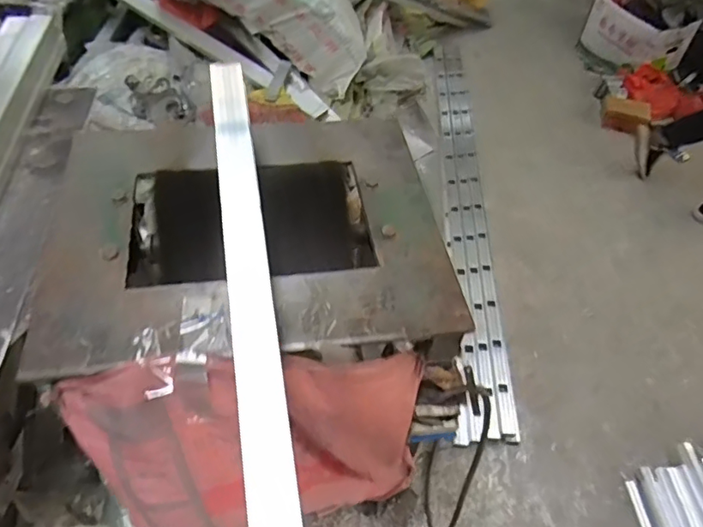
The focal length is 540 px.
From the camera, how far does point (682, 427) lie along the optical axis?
1420 millimetres

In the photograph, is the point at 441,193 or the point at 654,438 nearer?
the point at 654,438

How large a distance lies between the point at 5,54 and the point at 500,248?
143.8 cm

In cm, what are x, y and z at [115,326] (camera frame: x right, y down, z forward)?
(-30.5, 8.2, 69.9)

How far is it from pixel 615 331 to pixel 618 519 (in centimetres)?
52.6

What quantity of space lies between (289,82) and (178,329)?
4.279 ft

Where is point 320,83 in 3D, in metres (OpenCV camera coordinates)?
(-0.113, -0.649, 1.971)

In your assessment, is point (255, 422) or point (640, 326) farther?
point (640, 326)

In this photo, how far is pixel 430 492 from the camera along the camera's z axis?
1257 millimetres

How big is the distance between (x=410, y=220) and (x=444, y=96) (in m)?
1.480

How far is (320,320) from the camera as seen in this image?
0.720 meters

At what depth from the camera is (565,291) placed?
1555mm

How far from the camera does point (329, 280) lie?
760 millimetres

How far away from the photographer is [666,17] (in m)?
2.285

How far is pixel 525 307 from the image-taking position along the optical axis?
1.549 meters

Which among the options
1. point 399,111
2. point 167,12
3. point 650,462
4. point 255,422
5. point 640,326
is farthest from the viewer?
point 399,111

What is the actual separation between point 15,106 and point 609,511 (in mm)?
1580

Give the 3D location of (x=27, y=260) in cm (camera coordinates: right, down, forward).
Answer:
(-56.2, -0.5, 94.0)

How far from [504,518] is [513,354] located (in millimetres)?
447

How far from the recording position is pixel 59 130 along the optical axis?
3.835ft

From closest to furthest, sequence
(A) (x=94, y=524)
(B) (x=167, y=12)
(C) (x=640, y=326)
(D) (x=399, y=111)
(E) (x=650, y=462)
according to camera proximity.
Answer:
(A) (x=94, y=524)
(E) (x=650, y=462)
(C) (x=640, y=326)
(B) (x=167, y=12)
(D) (x=399, y=111)

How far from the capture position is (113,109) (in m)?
1.621

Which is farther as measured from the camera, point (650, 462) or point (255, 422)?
point (650, 462)
